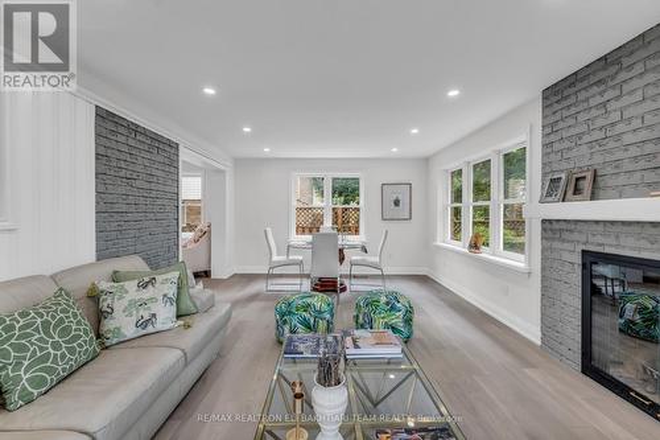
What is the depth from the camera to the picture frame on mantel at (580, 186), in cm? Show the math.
Edge pixels: (580, 170), (580, 201)
Physical span parallel to the image plane ≈ 22.9 cm
Span in pixels = 201 − 170 = 31 px
Focal length ≈ 330 px
Distance from the camera = focal length × physical span ÷ span in pixels = 330 × 22.9 ÷ 31 = 243.8 cm
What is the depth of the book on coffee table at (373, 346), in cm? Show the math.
Edge pixels: (344, 344), (402, 343)
Physical span parallel to the image plane ≈ 35.4 cm
Span in pixels = √((402 − 344)² + (344 − 343)²) = 58 px
Distance from the camera = focal length × physical span ÷ span in pixels = 330 × 35.4 ÷ 58 = 201.4 cm
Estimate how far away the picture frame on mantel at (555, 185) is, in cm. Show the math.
Edge pixels: (554, 173), (554, 202)
Physical span parallel to the image plane ≈ 23.9 cm
Span in pixels = 202 − 173 = 29 px
Distance from the camera = focal length × physical span ÷ span in pixels = 330 × 23.9 ÷ 29 = 272.0 cm
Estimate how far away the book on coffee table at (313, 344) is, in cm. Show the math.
Edge pixels: (283, 346), (343, 346)
Physical span parallel to the image plane ≈ 38.3 cm
Span in pixels = 343 − 283 = 60 px
Distance from the camera = focal length × physical span ÷ span in pixels = 330 × 38.3 ÷ 60 = 210.6 cm
